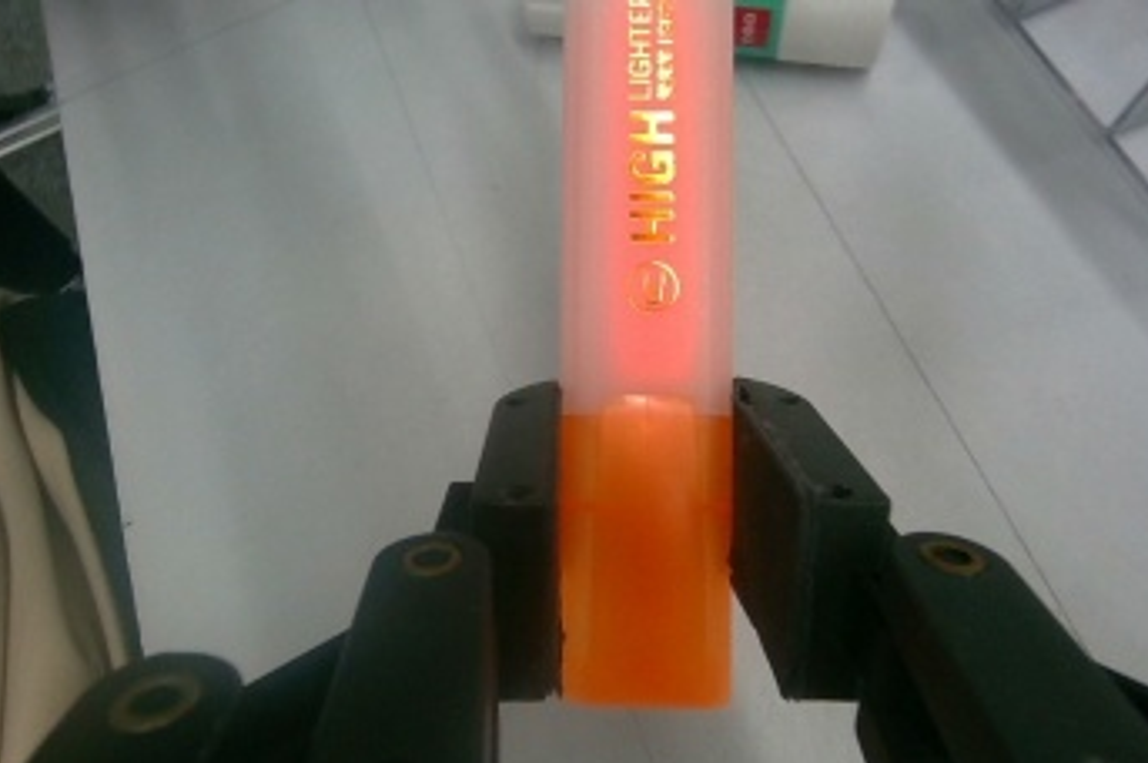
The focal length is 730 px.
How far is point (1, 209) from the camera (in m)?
0.347
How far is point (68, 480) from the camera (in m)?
0.232
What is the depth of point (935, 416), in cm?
16.7
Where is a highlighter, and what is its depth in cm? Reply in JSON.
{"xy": [644, 440], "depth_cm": 8.2}
